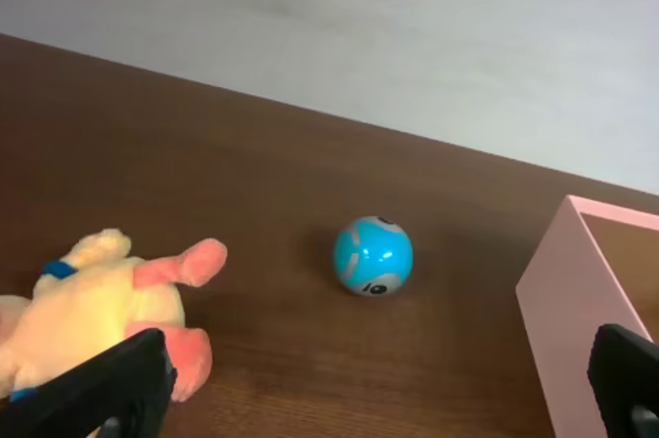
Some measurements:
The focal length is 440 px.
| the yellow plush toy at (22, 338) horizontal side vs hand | Left |
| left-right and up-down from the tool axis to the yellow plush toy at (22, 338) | Left by 18.0 cm, then down by 8.7 cm |
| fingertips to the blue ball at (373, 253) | 21.6 cm |
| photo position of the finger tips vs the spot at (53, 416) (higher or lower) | Higher |
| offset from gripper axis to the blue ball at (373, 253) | Left by 0.8 cm, then down by 10.2 cm |
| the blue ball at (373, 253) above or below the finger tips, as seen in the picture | Above |
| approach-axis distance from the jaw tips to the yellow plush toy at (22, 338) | 9.2 cm |
